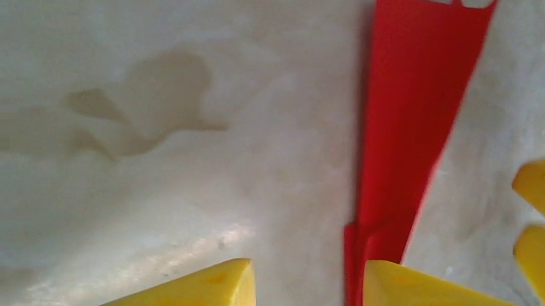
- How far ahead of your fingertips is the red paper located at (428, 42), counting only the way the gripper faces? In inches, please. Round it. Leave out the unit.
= 4
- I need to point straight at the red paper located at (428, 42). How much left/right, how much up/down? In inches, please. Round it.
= right 2, up 1
